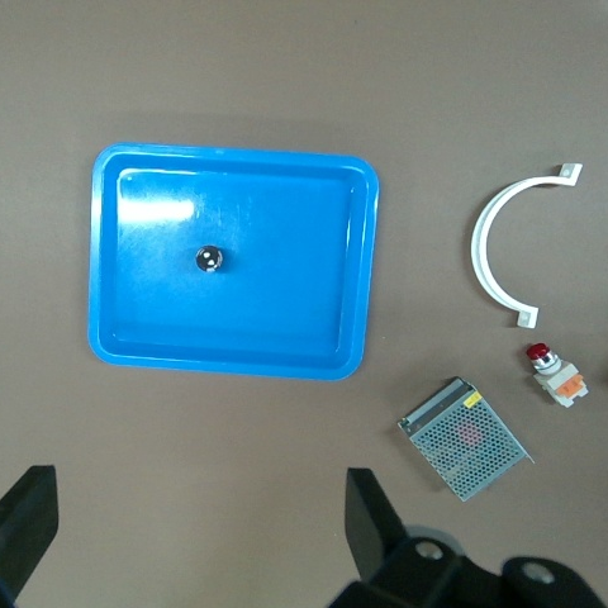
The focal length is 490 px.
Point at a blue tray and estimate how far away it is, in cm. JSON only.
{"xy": [285, 218], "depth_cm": 60.1}
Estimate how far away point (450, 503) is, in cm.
64.2
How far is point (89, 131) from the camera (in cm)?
59.4
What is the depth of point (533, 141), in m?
0.582
